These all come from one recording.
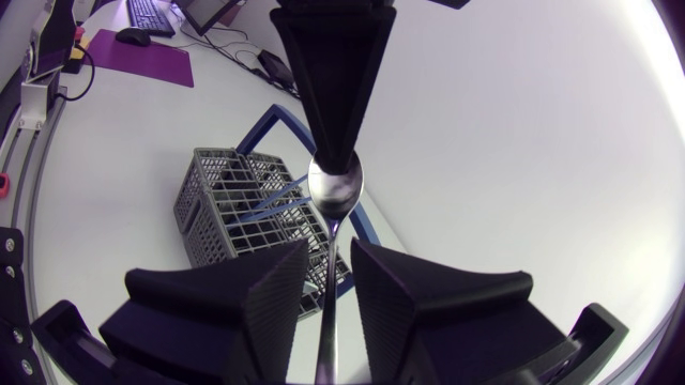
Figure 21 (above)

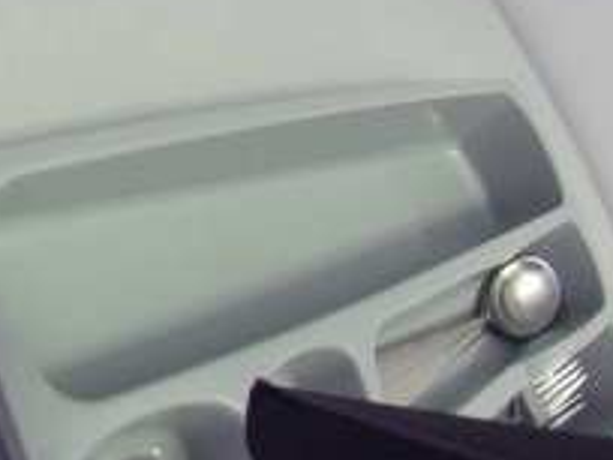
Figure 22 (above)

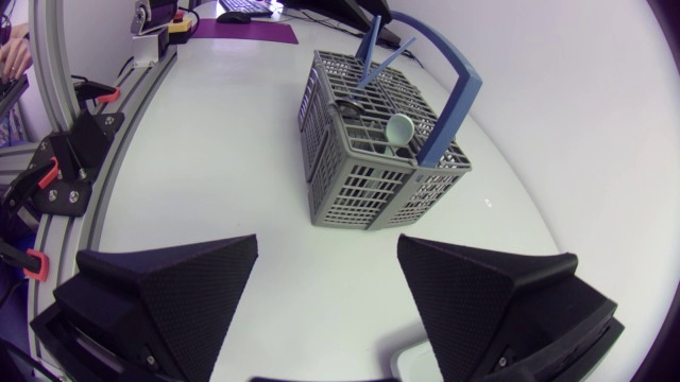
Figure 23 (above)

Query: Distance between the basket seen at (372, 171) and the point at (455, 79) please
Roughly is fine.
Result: ~31 inches.
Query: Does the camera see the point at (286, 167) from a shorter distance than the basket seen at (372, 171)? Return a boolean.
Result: False
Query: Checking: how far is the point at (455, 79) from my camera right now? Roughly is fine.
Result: ~30 inches.
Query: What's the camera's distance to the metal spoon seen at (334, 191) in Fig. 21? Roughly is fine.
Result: ~5 inches.
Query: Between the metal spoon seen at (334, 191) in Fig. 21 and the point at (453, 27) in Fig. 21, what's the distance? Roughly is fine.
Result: ~35 inches.
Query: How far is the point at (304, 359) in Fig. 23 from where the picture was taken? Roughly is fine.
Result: ~7 inches.
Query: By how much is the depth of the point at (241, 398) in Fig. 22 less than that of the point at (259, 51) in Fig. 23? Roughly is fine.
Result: 13 inches.
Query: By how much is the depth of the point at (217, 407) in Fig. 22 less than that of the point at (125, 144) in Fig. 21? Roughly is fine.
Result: 4 inches.
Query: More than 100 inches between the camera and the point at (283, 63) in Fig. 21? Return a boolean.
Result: False
